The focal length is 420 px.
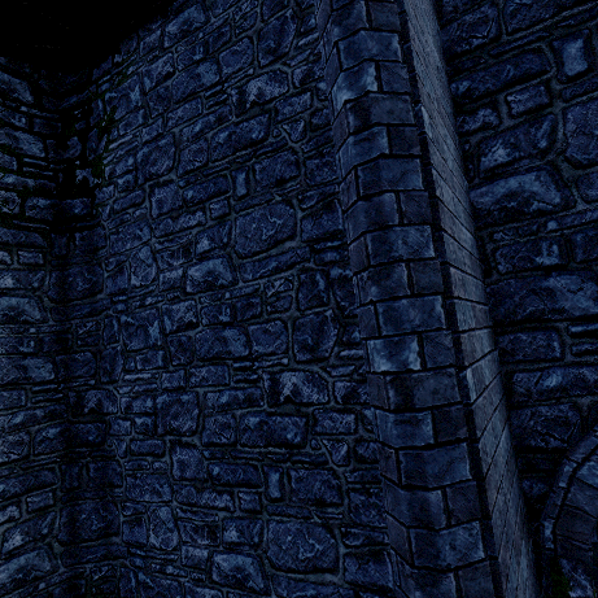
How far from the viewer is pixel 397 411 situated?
2088 mm

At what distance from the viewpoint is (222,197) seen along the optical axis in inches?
206

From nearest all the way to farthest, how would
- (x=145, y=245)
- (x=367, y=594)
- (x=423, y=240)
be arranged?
1. (x=423, y=240)
2. (x=367, y=594)
3. (x=145, y=245)

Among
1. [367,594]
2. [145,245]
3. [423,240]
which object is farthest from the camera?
[145,245]

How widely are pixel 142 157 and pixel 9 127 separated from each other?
7.41 feet

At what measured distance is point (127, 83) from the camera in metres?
6.35

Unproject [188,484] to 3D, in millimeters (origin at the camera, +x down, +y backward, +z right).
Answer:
(2349, -5320, -1387)

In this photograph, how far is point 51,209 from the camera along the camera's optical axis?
264 inches

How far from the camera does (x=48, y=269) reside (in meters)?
6.53

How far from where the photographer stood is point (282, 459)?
15.1 feet

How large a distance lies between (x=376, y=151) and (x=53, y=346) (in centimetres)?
606

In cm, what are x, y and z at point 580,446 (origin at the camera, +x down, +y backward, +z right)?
(113, -311, 215)

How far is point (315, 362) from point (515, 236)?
2263mm

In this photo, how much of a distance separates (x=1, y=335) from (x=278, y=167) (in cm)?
454

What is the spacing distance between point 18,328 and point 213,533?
3997 mm

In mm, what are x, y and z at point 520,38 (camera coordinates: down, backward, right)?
(-2246, -3504, 1916)

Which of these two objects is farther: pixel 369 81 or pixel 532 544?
pixel 532 544

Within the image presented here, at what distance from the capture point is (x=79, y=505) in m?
6.19

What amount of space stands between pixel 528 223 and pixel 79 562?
7230 mm

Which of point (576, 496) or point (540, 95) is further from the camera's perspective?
point (540, 95)

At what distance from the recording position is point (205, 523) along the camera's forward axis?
514 cm

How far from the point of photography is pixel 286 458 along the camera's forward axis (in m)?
4.57

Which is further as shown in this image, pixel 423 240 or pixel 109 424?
pixel 109 424
